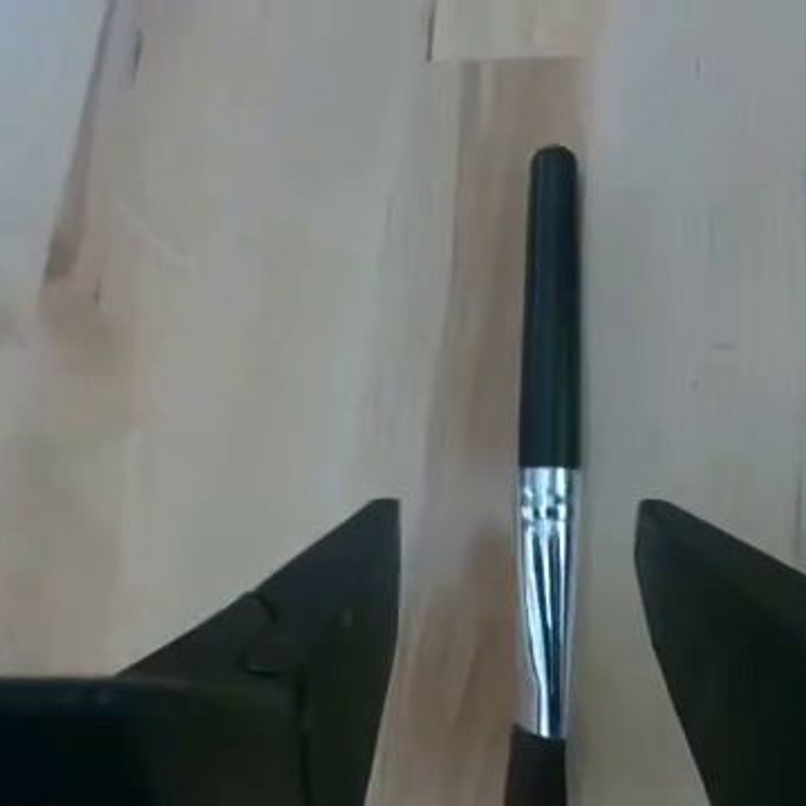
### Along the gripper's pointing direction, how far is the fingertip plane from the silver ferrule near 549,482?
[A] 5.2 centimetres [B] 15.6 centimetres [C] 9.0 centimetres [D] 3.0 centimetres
D

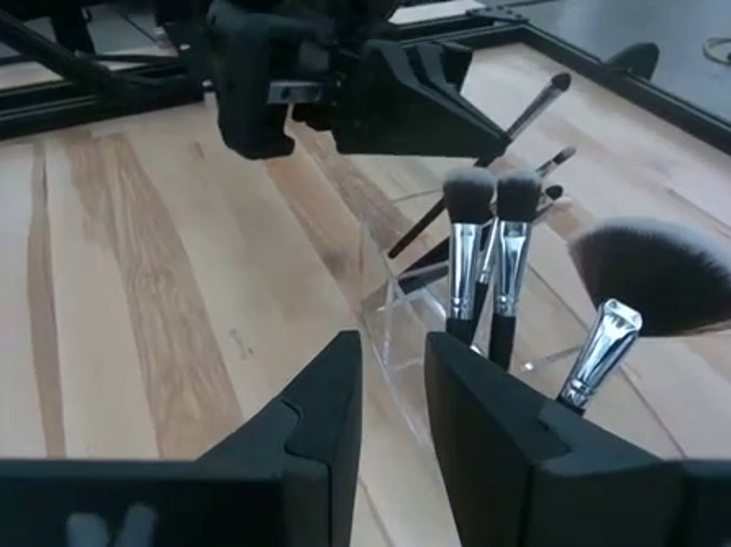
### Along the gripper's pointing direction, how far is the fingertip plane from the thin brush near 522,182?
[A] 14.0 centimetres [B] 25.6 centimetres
A

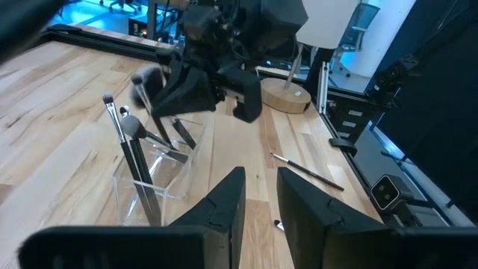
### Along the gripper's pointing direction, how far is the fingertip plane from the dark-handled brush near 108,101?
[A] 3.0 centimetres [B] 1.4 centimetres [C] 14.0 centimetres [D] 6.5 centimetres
C

